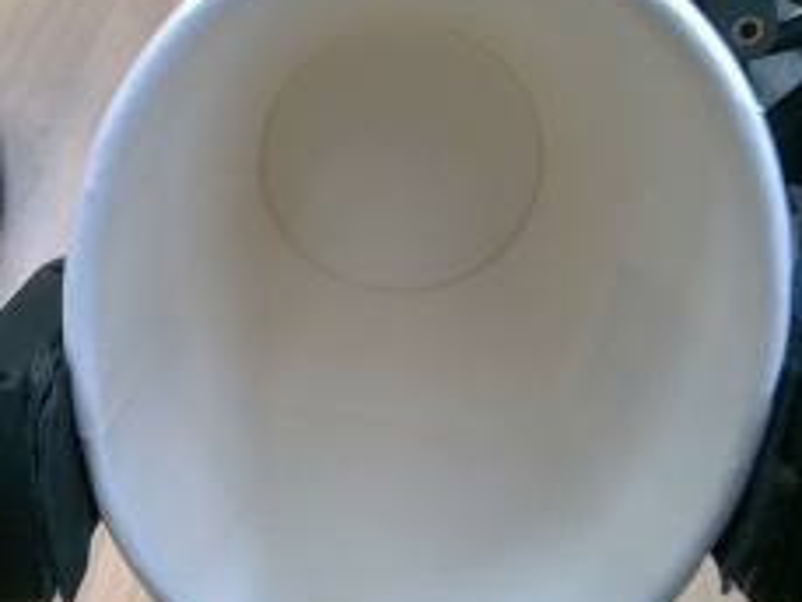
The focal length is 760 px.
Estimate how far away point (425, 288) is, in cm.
12.7
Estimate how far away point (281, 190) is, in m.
0.121
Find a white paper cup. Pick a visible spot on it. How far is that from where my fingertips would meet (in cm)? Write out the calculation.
Where the fingertips would meet: pixel (362, 300), depth ≈ 11.2 cm
White paper cup: pixel (418, 302), depth ≈ 12.4 cm
Ahead = object depth - fingertip depth = 12.4 - 11.2 = 1.2 cm
Right of the fingertips ≈ 1.0 cm
Down from the fingertips ≈ 0.1 cm
Straight-line distance = sqrt(ahead^2 + right^2 + down^2) = sqrt(1.2^2 + 1.0^2 + 0.1^2) = 1.6 cm
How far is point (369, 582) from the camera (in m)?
0.087
